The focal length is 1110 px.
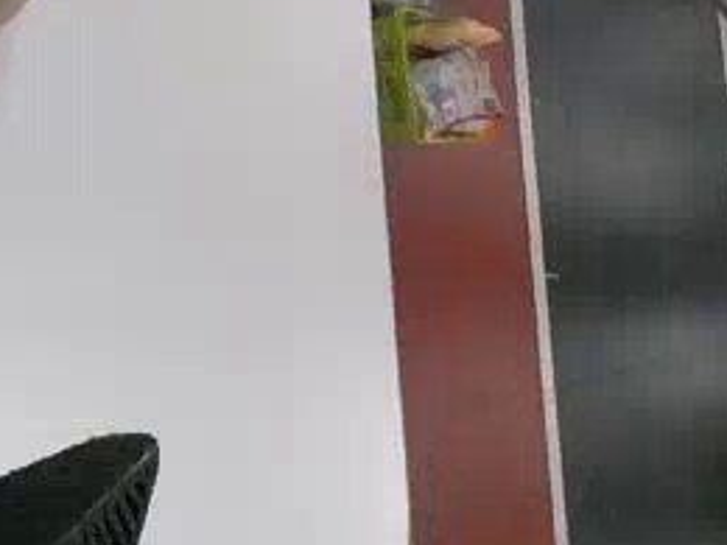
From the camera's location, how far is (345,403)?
0.50m

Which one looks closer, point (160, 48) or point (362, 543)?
point (160, 48)

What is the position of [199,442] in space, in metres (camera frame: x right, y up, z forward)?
(-0.055, -0.060, 0.413)

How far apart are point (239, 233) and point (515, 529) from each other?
8.054ft

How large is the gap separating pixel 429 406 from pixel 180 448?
2.04 m

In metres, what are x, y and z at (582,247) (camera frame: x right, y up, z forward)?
(0.708, 0.080, 3.512)

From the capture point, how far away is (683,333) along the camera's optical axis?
4.68 meters

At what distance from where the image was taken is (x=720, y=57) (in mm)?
6288

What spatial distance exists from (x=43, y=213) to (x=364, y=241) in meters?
0.20

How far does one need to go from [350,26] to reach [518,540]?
95.06 inches

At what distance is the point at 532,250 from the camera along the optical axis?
10.161ft

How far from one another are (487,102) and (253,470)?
5.648 feet

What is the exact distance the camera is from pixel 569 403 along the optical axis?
3242 millimetres

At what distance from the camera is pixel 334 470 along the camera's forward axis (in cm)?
49.0

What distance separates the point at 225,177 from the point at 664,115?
15.131 ft

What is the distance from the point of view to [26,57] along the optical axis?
35.8cm

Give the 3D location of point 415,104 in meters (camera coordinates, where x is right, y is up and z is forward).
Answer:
(0.097, 0.308, 2.017)

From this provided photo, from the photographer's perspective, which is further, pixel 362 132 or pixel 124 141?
pixel 362 132

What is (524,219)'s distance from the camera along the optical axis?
3.05 metres

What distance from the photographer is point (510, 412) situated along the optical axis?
9.283ft
